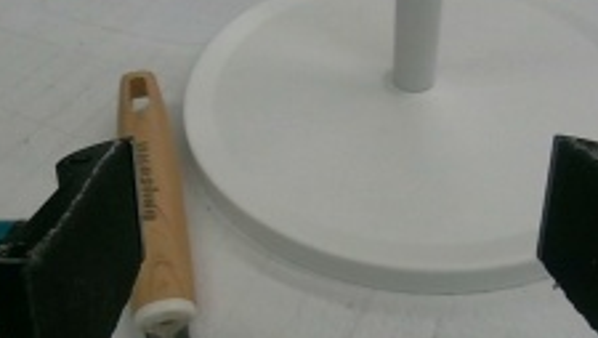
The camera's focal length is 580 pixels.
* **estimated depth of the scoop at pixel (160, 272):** 19.0 cm
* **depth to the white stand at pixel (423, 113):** 24.6 cm
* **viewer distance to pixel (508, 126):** 23.8 cm
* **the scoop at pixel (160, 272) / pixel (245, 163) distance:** 5.9 cm
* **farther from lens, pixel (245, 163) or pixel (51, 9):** pixel (51, 9)
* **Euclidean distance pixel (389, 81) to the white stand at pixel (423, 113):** 2.6 cm
